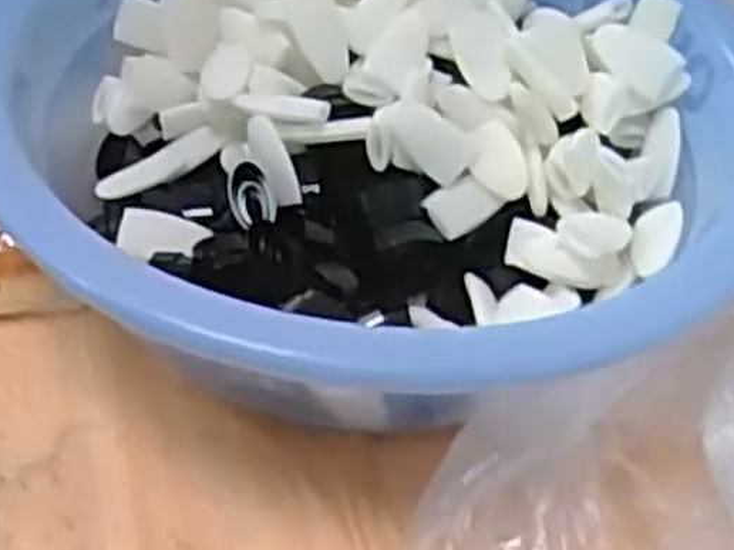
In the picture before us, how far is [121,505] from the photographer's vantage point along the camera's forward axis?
1.403 ft

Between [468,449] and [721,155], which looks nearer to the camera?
[468,449]

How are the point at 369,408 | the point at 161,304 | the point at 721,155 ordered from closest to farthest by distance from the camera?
the point at 161,304 < the point at 369,408 < the point at 721,155

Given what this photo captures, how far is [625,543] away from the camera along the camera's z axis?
40.6 centimetres

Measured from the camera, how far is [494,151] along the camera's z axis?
1.697 feet

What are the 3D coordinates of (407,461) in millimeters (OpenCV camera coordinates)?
(16, 77, 458)

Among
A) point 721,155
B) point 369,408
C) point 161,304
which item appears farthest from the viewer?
point 721,155

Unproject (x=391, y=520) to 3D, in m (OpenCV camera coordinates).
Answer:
(0.009, 0.096, 0.433)

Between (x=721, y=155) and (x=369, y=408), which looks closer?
(x=369, y=408)

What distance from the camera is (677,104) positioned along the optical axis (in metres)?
0.517

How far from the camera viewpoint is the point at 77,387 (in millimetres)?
479

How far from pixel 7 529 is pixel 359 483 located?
139 millimetres

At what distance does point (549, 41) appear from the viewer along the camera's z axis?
54.2 centimetres

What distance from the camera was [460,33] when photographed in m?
0.547

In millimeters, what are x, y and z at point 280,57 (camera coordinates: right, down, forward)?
(-43, -109, 546)

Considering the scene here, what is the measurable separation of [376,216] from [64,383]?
162mm

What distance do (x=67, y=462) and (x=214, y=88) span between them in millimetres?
198

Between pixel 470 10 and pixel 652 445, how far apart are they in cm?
23.7

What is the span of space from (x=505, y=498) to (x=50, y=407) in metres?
0.200

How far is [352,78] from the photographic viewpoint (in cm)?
53.6

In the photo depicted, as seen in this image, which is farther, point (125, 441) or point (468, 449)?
point (125, 441)

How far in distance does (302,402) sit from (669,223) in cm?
18.5

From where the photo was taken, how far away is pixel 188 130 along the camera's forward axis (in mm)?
535
